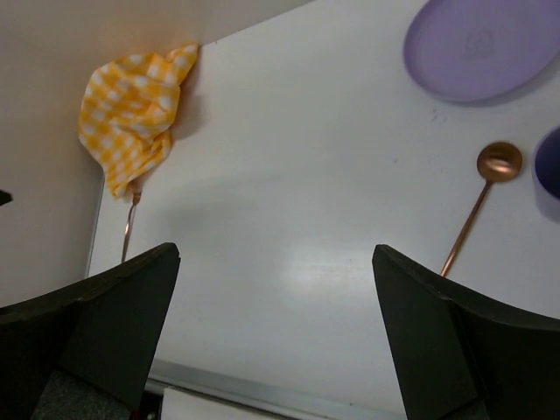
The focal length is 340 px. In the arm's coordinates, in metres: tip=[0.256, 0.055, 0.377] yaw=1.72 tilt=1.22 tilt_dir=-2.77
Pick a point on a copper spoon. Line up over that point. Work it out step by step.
Copper spoon: at (500, 159)
Spot straight below the gripper: (427, 289)
Error right in the image: about 0.106 m
Error up in the image: about 0.154 m
Image right, in the arm's axes = (cos(yaw), sin(yaw)) = (cos(1.72), sin(1.72)) = (-0.149, 0.989)
Image up, in the arm's axes = (-sin(yaw), cos(yaw)) = (-0.989, -0.149)
Move = error right * image right + error up * image up = 0.106 * (-0.149, 0.989) + 0.154 * (-0.989, -0.149) = (-0.168, 0.082) m
New position = tip + move = (0.256, 0.055) + (-0.168, 0.082) = (0.088, 0.137) m
Length of the move = sqrt((-0.168)^2 + 0.082^2) = 0.187 m
Lined up already (within 0.02 m)? 0.187 >= 0.02, so no
